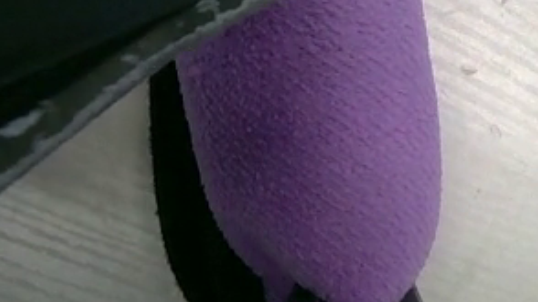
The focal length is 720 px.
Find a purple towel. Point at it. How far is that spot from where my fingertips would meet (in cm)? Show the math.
Where the fingertips would meet: pixel (359, 296), depth ≈ 14.9 cm
Purple towel: pixel (312, 97), depth ≈ 11.8 cm
Ahead = object depth - fingertip depth = 11.8 - 14.9 = -3.1 cm
Right of the fingertips ≈ -0.7 cm
Down from the fingertips ≈ -3.6 cm
Straight-line distance = sqrt(ahead^2 + right^2 + down^2) = sqrt((-3.1)^2 + (-0.7)^2 + (-3.6)^2) = 4.8 cm
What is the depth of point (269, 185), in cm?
12.1
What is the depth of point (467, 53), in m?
0.17
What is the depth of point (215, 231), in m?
0.15
